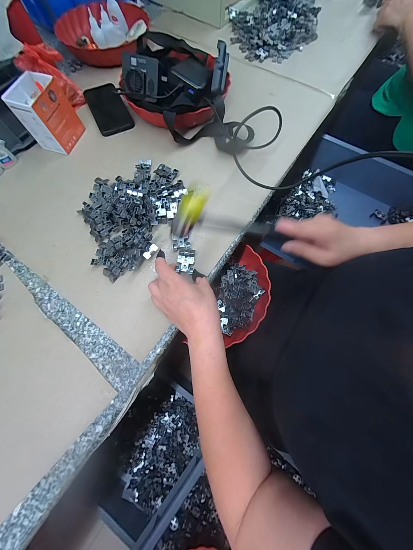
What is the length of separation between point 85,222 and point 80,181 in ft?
0.37

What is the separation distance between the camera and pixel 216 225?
37.6 centimetres

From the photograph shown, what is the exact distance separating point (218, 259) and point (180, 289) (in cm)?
11.9

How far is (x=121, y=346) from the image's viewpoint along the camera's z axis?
0.31 m

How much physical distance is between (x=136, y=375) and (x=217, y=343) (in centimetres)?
13.8

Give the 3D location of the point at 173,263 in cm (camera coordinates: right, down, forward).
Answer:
(-5.7, -2.1, 34.1)

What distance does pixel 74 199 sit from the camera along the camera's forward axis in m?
0.40

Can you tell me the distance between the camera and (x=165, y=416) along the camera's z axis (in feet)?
2.50

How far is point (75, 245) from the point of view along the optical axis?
1.202 feet

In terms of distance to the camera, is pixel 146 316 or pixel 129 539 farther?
pixel 129 539

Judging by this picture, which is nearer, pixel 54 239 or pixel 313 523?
pixel 313 523

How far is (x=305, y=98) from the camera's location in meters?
0.50

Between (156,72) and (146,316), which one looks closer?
(146,316)

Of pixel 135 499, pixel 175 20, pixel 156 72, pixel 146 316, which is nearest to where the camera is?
pixel 146 316

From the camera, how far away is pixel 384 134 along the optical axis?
81.7 cm

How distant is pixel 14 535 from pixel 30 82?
70.9 cm

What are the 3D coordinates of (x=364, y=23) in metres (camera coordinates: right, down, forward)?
(0.509, -0.814, 0.620)

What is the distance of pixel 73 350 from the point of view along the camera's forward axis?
12.34 inches

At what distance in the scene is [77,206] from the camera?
38.9 centimetres

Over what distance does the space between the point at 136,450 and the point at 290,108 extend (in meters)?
1.19

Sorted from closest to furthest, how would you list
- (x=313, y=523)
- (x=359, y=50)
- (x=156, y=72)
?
(x=313, y=523), (x=156, y=72), (x=359, y=50)

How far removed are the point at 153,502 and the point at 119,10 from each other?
5.138 ft

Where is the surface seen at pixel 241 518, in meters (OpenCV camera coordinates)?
(0.035, 0.247, 0.213)
